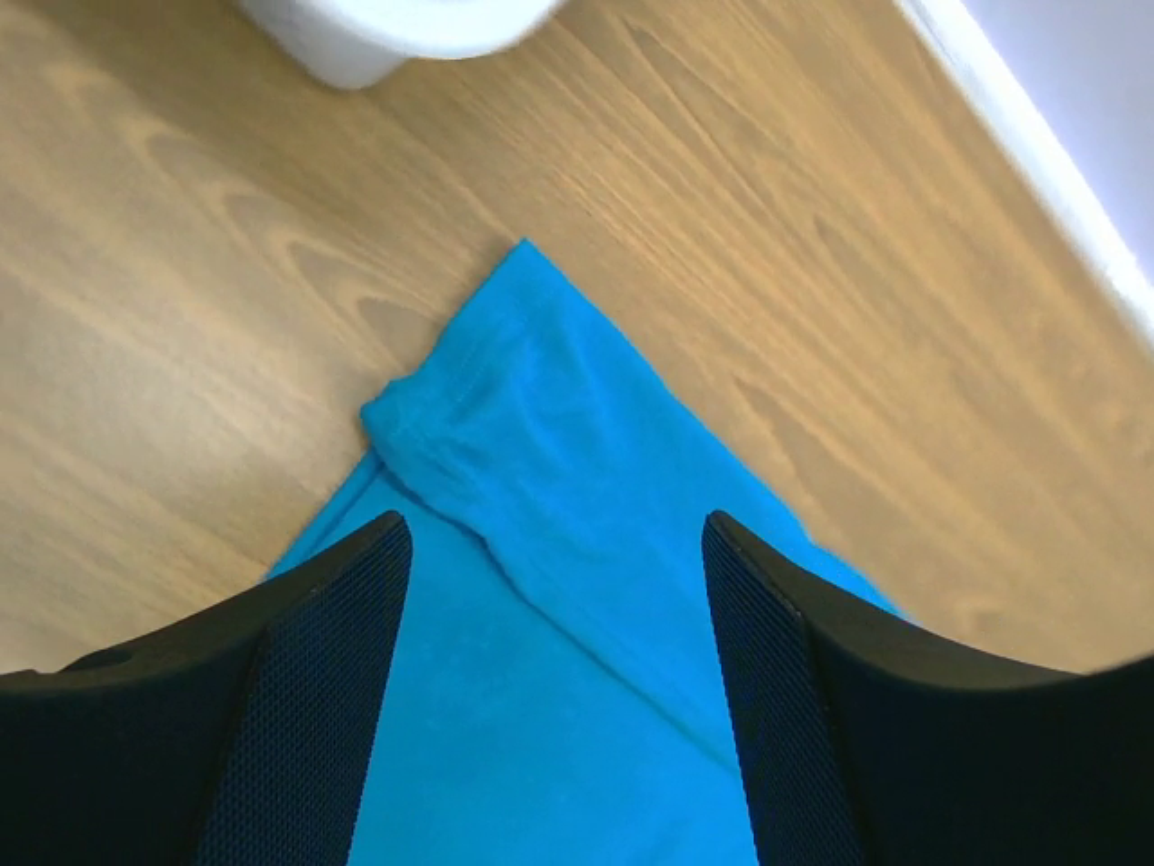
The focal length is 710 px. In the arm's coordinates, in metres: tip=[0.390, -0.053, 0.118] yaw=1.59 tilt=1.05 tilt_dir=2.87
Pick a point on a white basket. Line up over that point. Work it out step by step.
White basket: pixel (357, 31)
Spot straight below the gripper: (431, 517)
Gap right in the image ≈ -0.042 m
Gap up in the image ≈ 0.100 m
Image right, in the arm's axes = (cos(yaw), sin(yaw)) = (cos(1.59), sin(1.59)) = (-0.019, 1.000)
Image up, in the arm's axes = (-sin(yaw), cos(yaw)) = (-1.000, -0.019)
Move = gap right × image right + gap up × image up = -0.042 × (-0.019, 1.000) + 0.100 × (-1.000, -0.019) = (-0.099, -0.044) m
New position = tip + move = (0.390, -0.053) + (-0.099, -0.044) = (0.291, -0.097) m
Length of the move = √((-0.099)² + (-0.044)²) = 0.108 m
Lined up before the move (within 0.02 m)? 0.108 ≥ 0.02, so no
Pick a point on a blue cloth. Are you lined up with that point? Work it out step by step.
Blue cloth: pixel (554, 729)
Spot straight below the gripper: (431, 517)
Gap right in the image ≈ 0.047 m
Gap up in the image ≈ -0.079 m
Image right, in the arm's axes = (cos(yaw), sin(yaw)) = (cos(1.59), sin(1.59)) = (-0.019, 1.000)
Image up, in the arm's axes = (-sin(yaw), cos(yaw)) = (-1.000, -0.019)
Move = gap right × image right + gap up × image up = 0.047 × (-0.019, 1.000) + (-0.079) × (-1.000, -0.019) = (0.078, 0.049) m
New position = tip + move = (0.390, -0.053) + (0.078, 0.049) = (0.468, -0.004) m
Length of the move = √(0.078² + 0.049²) = 0.092 m
Lined up (within 0.02 m)? 0.092 ≥ 0.02, so no
